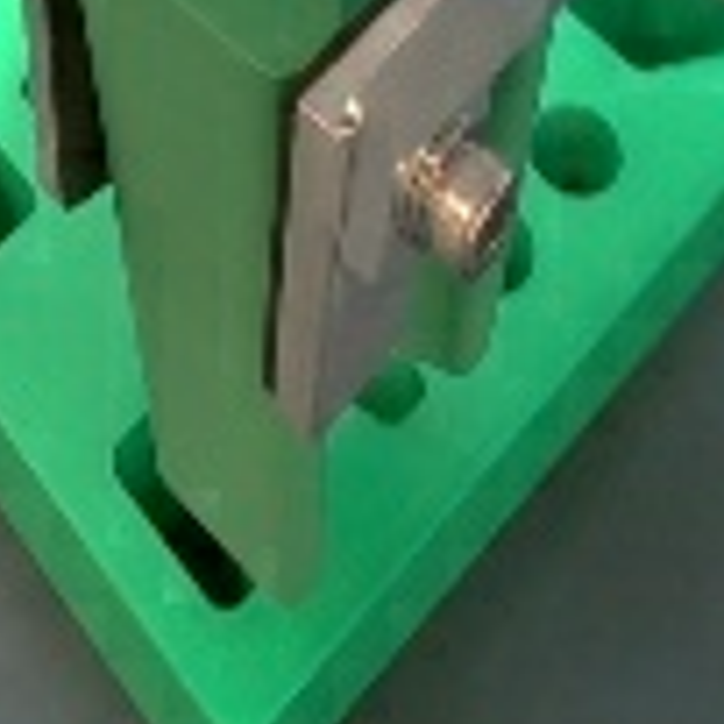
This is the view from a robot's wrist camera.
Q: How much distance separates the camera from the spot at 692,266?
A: 291 mm
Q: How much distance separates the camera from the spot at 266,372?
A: 149 mm
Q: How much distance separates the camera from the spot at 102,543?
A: 220 mm
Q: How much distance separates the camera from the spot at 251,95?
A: 120 mm
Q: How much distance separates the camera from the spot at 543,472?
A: 283 mm
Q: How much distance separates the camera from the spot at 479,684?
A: 271 mm
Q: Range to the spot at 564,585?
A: 286 mm
